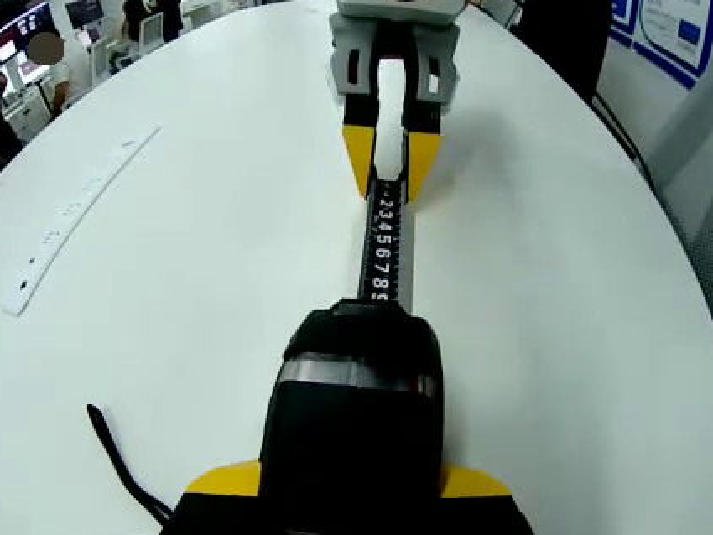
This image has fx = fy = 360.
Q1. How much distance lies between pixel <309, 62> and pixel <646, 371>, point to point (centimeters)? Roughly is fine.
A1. approx. 58 cm

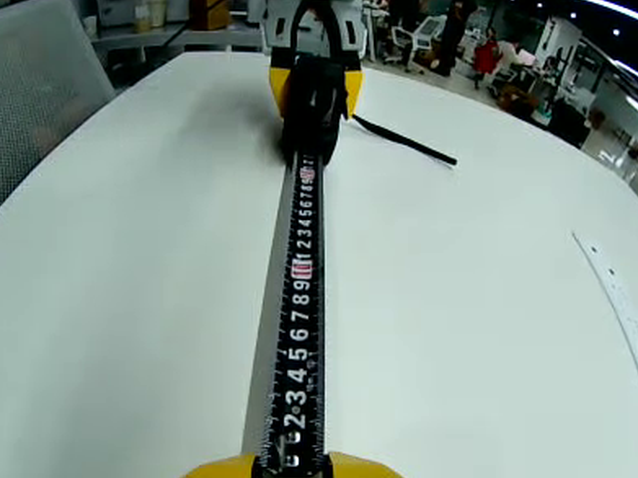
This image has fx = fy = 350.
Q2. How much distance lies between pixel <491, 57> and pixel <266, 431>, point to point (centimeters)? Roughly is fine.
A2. approx. 541 cm

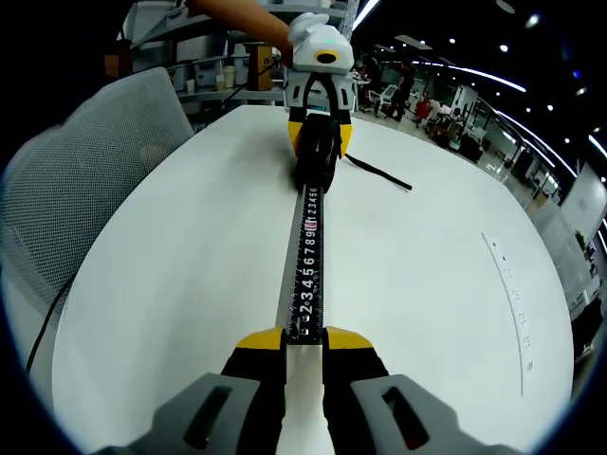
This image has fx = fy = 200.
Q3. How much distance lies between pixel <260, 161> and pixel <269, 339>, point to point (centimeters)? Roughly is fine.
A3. approx. 26 cm

